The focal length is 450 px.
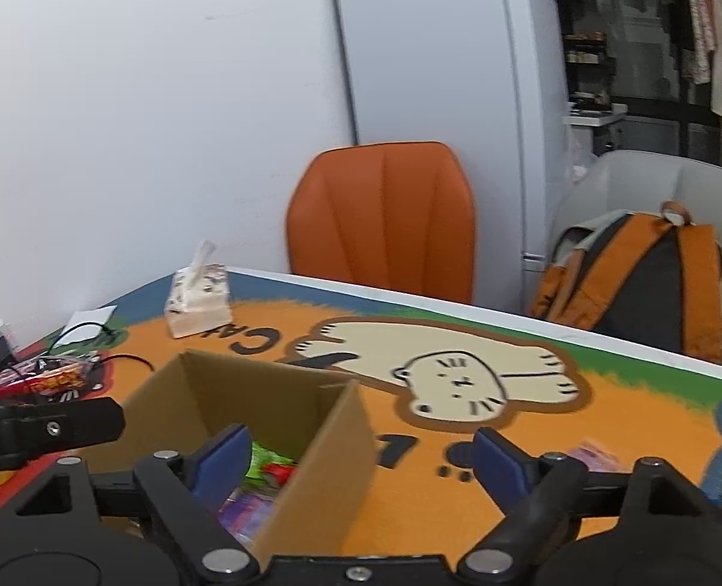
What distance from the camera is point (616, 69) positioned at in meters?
2.422

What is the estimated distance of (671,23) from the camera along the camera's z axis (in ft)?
5.655

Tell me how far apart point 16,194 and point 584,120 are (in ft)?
5.934

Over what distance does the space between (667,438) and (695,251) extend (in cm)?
45.6

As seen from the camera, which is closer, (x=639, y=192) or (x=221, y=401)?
(x=221, y=401)

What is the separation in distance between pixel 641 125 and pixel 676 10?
98.9 cm

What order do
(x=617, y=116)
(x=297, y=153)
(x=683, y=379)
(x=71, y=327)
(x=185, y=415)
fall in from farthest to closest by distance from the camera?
(x=617, y=116) → (x=297, y=153) → (x=71, y=327) → (x=683, y=379) → (x=185, y=415)

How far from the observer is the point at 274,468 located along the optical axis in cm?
28.7

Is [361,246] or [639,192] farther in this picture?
[361,246]

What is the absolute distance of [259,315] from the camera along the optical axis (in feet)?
2.069

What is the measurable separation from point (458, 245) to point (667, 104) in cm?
248.3

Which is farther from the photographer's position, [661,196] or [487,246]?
[487,246]

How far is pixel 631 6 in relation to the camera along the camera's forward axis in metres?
2.263

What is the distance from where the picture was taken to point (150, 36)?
0.749 meters

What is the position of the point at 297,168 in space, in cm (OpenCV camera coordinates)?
(-16.5, -32.6, 113.6)

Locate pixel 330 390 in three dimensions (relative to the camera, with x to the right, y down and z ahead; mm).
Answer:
(-20, 64, 291)

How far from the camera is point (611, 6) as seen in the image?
2.328 m

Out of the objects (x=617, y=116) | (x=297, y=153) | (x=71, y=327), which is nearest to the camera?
(x=71, y=327)

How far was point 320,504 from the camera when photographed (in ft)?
0.739

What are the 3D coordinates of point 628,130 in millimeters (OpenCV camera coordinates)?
(1800, -1132, 2510)

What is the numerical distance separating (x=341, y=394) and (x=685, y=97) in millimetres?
3172

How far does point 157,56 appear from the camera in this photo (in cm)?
77.5

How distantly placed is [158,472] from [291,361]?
0.425m
